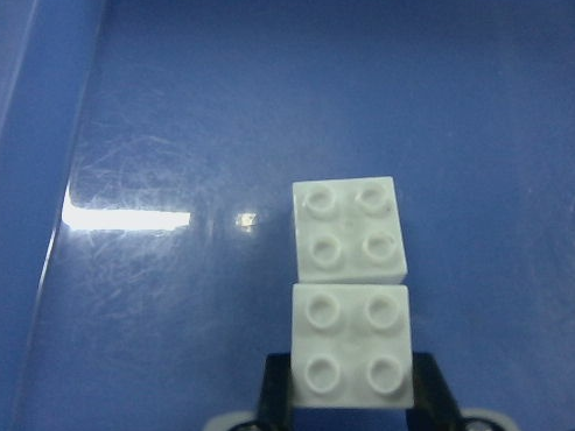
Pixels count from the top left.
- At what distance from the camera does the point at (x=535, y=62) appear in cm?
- about 21.0 cm
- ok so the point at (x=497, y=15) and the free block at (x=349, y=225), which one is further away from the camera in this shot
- the point at (x=497, y=15)
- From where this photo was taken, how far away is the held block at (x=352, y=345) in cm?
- about 14.6 cm
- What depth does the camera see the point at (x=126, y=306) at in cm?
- about 17.6 cm
